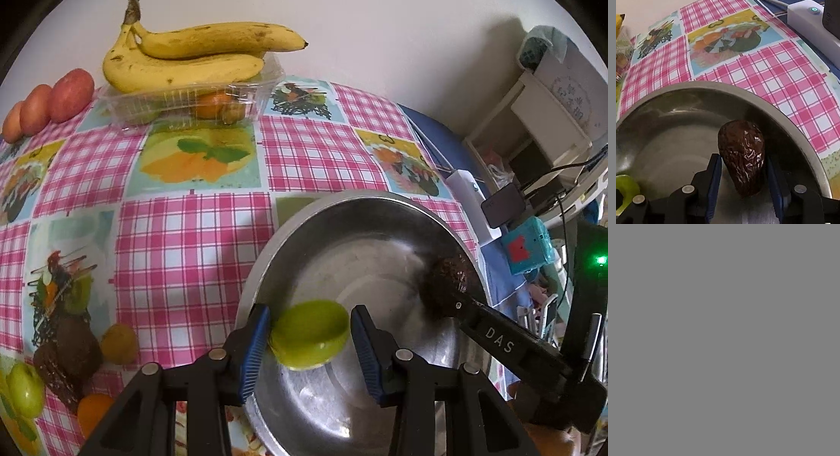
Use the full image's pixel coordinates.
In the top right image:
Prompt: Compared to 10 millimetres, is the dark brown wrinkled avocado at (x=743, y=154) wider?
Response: Yep.

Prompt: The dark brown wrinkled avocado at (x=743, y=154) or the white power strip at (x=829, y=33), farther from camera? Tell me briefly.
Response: The white power strip, I'd say.

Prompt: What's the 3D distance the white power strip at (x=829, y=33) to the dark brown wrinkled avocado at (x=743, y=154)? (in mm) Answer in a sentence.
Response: That's roughly 155 millimetres.

